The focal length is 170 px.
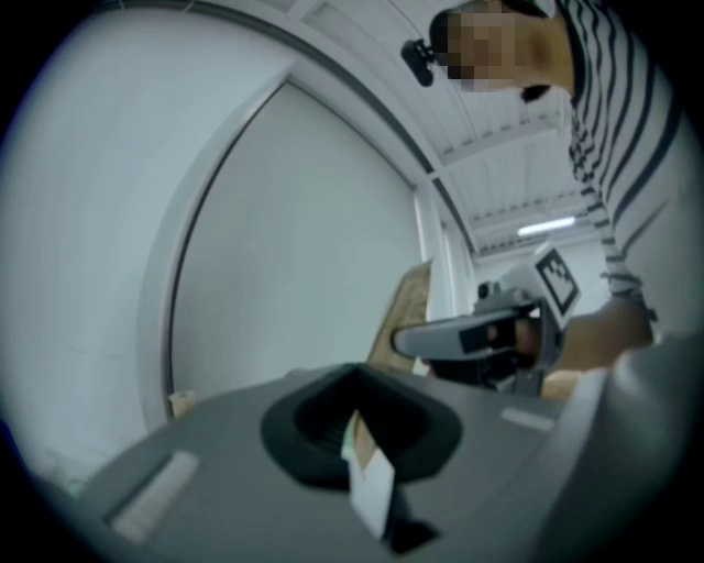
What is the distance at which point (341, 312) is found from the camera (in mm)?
654

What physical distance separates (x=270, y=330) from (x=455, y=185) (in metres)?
2.671

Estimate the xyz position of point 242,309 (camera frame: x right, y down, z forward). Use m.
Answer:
(-0.297, 0.076, 0.402)

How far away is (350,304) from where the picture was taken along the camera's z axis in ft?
2.291

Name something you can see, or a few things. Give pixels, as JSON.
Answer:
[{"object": "thin pale paper strip", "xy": [371, 476]}]

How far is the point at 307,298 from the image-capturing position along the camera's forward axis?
0.554 metres

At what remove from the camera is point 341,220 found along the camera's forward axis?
2.458 ft

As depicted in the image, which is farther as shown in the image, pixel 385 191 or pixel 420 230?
pixel 420 230

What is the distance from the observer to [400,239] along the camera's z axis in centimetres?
116.9

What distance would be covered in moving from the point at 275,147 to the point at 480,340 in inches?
33.57

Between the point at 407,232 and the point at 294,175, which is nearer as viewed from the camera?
the point at 294,175

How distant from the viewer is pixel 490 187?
1792mm

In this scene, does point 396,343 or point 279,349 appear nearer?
point 396,343

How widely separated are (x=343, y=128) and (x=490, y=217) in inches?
116.40

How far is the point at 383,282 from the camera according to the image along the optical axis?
2.970 ft

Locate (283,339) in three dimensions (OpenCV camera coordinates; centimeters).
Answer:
(-20.7, 17.5, 46.8)

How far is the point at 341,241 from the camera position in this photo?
2.376 ft

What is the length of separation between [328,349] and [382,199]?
39.91 inches
